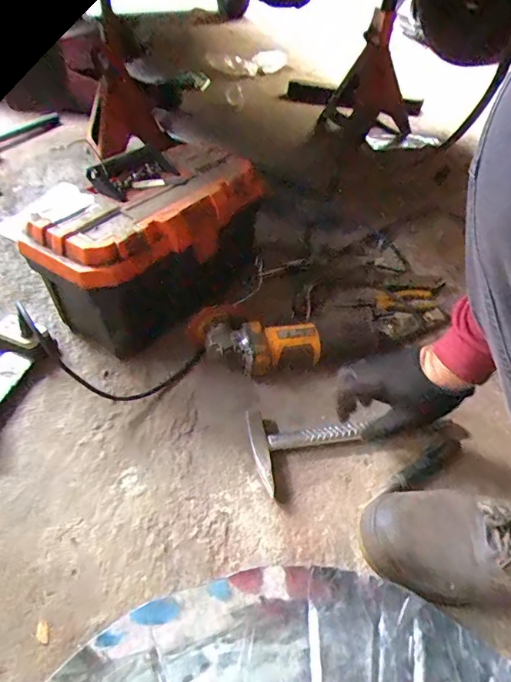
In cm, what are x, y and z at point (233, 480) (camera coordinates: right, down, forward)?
(-2.7, 17.4, 54.9)

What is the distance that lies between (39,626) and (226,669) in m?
0.192

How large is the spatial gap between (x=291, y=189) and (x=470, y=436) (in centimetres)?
70.4

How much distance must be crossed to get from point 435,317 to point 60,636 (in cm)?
68.5

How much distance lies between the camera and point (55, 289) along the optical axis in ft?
2.230

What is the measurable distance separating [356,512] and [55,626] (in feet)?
1.117

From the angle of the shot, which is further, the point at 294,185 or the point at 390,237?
the point at 294,185

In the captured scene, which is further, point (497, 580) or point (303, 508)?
point (303, 508)

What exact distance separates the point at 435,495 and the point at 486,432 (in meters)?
0.168

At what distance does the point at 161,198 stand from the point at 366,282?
40.9 cm

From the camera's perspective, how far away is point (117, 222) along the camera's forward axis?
610 millimetres

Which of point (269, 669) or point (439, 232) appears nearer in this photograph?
point (269, 669)

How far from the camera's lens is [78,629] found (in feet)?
1.424

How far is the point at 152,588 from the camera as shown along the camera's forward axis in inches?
18.26

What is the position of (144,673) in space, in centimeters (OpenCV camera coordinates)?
(-9.4, 28.2, 37.3)

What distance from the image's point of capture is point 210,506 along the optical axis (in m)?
0.526

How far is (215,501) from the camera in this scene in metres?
0.530

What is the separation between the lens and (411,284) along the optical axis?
0.833 m

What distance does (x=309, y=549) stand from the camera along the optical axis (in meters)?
0.490

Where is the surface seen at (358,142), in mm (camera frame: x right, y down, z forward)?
(320, -619, 1368)

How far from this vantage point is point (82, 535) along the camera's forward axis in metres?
0.500

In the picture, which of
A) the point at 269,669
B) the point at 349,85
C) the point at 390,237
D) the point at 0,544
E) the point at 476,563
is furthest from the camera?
the point at 349,85

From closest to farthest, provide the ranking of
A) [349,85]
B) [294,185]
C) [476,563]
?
[476,563] < [294,185] < [349,85]
